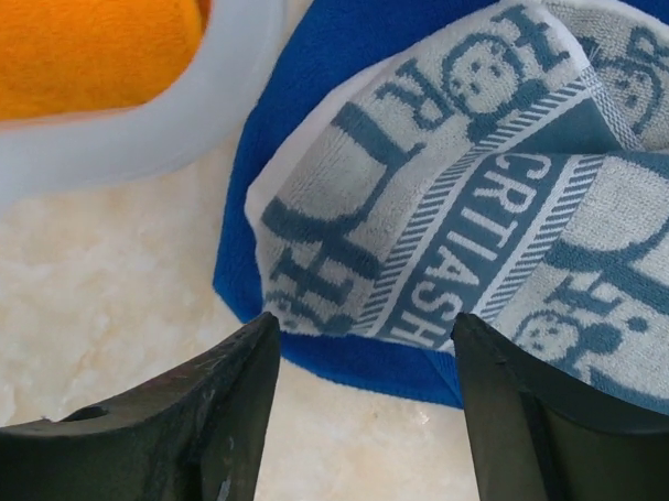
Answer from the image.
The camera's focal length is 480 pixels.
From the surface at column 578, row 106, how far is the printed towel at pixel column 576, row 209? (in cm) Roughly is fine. The surface at column 578, row 106 and the printed towel at pixel column 576, row 209 sit about 4 cm from each other.
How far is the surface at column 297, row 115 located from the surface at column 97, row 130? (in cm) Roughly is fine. The direct distance between the surface at column 297, row 115 and the surface at column 97, row 130 works out to 9 cm.
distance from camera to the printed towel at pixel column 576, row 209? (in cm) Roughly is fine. The printed towel at pixel column 576, row 209 appears at a camera distance of 14 cm.
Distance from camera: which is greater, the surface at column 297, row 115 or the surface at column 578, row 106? Comparing the surface at column 297, row 115 with the surface at column 578, row 106, the object at greater depth is the surface at column 297, row 115.
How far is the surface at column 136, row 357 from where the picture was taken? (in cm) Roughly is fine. The distance from the camera to the surface at column 136, row 357 is 22 cm.
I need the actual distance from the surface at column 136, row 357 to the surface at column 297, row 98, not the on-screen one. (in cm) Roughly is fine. A string stretched from the surface at column 136, row 357 to the surface at column 297, row 98 would measure 13 cm.
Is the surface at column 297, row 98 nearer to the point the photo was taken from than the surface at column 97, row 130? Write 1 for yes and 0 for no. 1
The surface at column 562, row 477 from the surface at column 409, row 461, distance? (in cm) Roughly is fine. As the crow flies, the surface at column 562, row 477 to the surface at column 409, row 461 is 17 cm.
